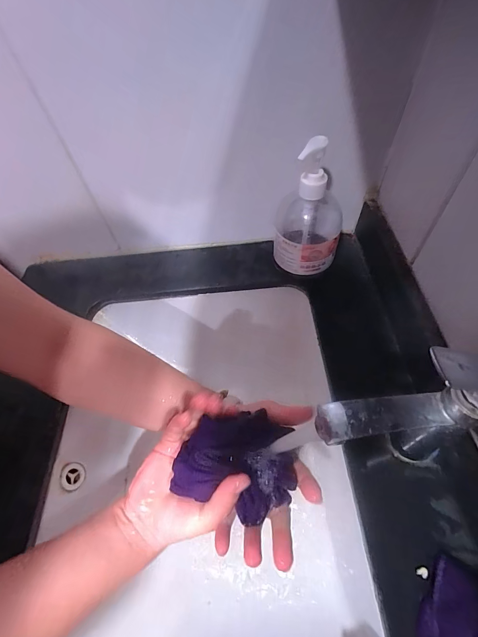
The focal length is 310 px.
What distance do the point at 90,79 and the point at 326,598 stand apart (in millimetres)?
600

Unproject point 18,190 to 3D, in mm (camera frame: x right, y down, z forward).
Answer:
(-277, -161, 389)

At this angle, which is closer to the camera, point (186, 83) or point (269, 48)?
point (269, 48)

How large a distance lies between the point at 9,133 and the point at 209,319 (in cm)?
32.5

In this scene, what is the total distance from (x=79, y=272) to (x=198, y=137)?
0.27m

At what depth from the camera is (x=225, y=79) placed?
24.3 cm

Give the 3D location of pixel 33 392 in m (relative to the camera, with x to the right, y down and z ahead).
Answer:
(-0.336, 0.121, 0.505)

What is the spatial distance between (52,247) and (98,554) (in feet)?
1.26

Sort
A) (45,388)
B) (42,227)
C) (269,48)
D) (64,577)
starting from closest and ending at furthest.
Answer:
(269,48)
(64,577)
(45,388)
(42,227)

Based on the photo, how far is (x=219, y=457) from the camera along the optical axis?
0.843ft

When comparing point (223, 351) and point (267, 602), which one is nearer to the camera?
point (267, 602)

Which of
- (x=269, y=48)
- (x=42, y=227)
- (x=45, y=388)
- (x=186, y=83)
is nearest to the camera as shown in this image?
(x=269, y=48)

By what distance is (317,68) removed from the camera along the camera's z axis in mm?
215

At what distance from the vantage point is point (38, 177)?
15.05 inches

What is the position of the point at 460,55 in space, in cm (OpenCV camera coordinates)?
(20.7, -24.5, 28.8)

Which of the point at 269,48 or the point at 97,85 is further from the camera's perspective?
the point at 97,85

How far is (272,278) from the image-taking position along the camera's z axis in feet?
1.42

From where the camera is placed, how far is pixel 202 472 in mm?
250

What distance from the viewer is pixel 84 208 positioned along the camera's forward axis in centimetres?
42.2

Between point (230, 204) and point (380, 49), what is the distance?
224mm

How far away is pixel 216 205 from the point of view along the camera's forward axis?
1.441 feet

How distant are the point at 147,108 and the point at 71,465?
1.314 feet

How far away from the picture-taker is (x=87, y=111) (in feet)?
1.14
